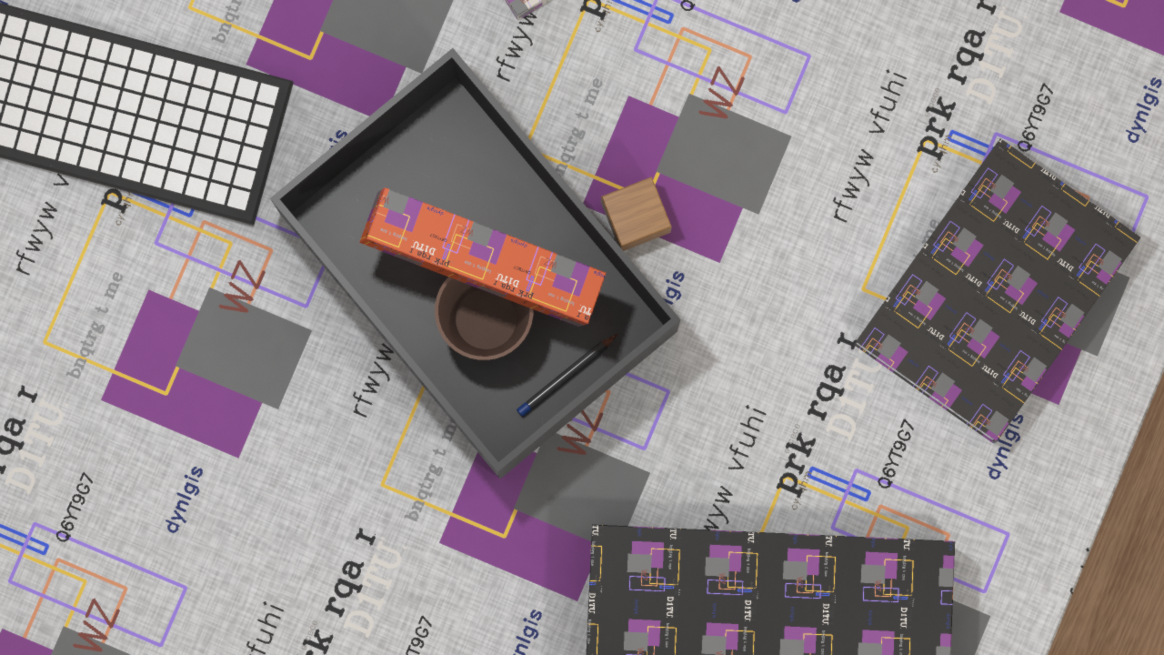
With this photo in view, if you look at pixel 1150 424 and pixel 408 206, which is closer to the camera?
pixel 408 206

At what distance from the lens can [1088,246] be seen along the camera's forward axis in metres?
3.529

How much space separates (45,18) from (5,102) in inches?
3.17

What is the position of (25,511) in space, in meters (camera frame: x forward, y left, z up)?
(3.540, 0.482, -0.159)

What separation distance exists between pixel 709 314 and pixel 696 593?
0.821 feet

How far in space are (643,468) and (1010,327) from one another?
0.340m

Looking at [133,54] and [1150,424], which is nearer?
[133,54]

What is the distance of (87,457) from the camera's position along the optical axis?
3.544m

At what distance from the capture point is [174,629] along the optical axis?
11.587 feet

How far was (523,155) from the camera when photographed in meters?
3.542

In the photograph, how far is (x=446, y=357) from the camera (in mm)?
3549

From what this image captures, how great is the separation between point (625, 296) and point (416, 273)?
18.2 cm

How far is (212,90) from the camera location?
3.558m

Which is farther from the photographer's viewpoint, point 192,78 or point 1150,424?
point 1150,424

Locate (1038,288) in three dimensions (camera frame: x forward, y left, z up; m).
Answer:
(3.525, -0.393, 0.033)

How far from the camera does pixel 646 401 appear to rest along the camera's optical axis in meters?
3.549

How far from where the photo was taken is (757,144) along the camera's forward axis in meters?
3.569
